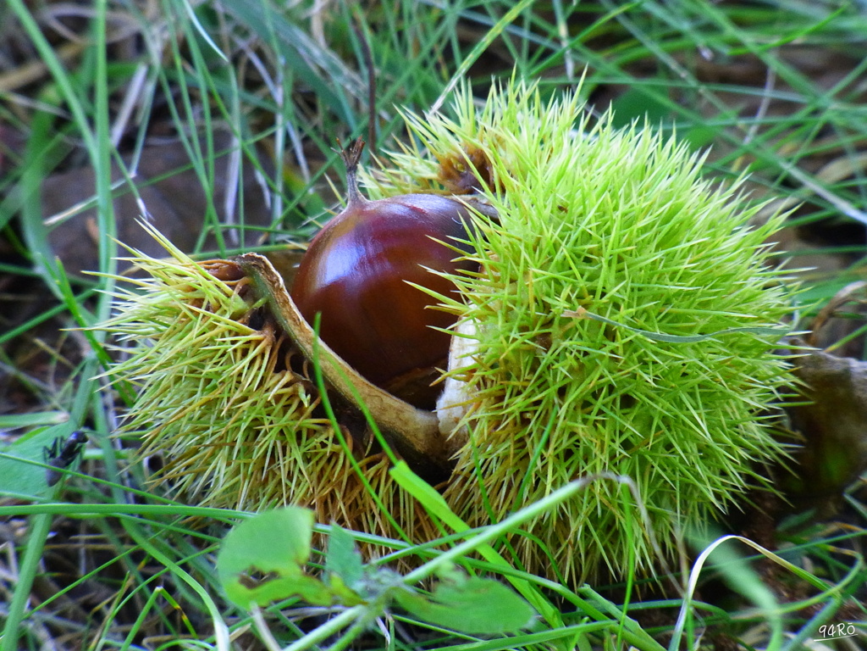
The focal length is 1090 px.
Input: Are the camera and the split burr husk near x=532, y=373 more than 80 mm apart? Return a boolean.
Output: true
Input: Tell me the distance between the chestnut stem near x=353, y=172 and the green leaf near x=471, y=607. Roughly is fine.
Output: 72 mm
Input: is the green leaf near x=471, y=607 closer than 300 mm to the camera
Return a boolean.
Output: true
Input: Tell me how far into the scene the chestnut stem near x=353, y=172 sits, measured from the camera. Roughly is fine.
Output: 163 mm
